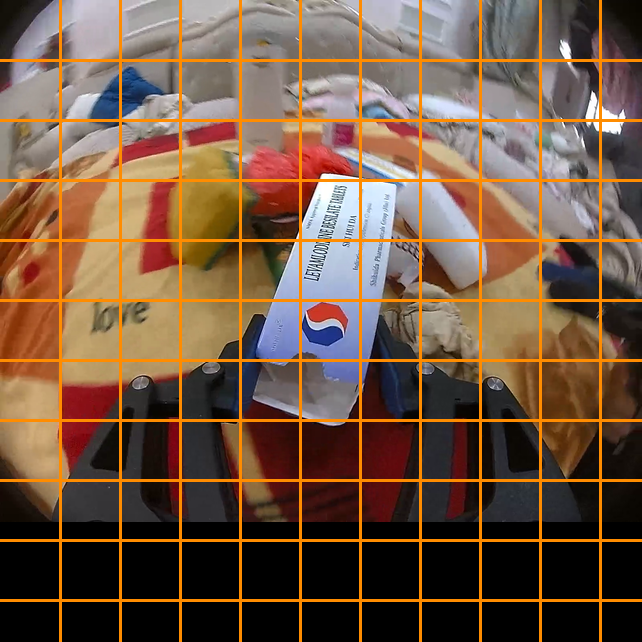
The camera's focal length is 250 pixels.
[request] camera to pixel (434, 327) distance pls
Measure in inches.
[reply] 4.2 inches
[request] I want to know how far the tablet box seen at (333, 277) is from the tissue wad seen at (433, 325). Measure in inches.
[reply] 2.2 inches
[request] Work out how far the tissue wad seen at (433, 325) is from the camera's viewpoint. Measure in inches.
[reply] 4.3 inches
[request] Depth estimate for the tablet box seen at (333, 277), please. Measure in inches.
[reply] 4.2 inches
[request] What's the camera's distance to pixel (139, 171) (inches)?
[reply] 10.6 inches
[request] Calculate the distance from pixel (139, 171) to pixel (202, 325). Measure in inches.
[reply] 11.0 inches
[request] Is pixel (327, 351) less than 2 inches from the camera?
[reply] no
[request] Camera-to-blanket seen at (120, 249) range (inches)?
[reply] 6.8 inches
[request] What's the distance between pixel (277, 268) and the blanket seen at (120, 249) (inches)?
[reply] 6.0 inches
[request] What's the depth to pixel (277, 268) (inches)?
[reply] 6.3 inches
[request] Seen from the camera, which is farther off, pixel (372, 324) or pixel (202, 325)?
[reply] pixel (202, 325)
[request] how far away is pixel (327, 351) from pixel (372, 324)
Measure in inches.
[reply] 0.8 inches
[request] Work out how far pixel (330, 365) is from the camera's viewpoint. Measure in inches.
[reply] 3.5 inches
